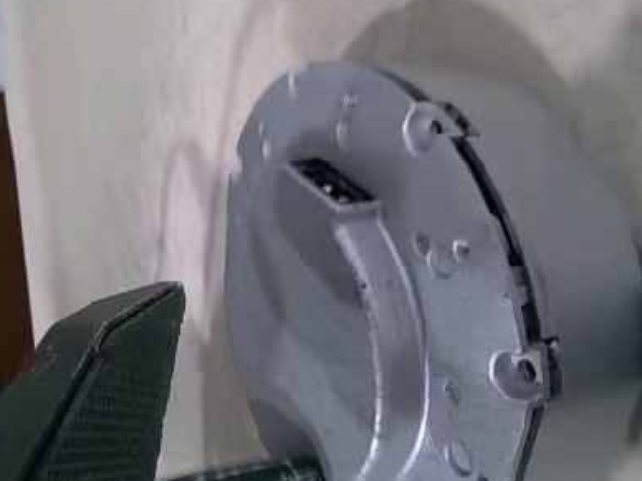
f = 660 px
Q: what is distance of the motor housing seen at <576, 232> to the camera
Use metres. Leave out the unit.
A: 0.088
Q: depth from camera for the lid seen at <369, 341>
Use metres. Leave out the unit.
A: 0.099
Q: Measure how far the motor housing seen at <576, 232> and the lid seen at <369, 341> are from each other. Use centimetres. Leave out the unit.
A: 3.4
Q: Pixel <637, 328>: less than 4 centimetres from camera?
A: no
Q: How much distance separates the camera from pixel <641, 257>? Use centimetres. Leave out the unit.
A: 9.9
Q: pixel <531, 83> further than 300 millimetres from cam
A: no
